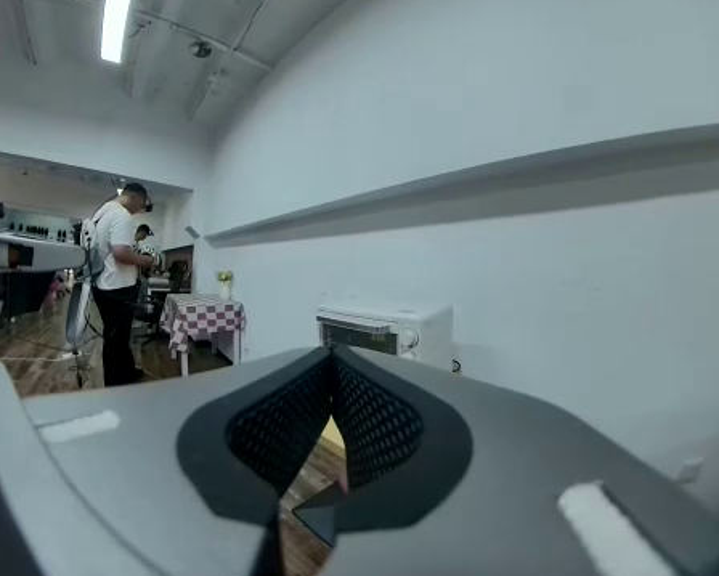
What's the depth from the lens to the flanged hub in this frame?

not in the image

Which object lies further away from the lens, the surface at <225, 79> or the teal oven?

teal oven not visible

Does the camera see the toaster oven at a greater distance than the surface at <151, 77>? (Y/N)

N

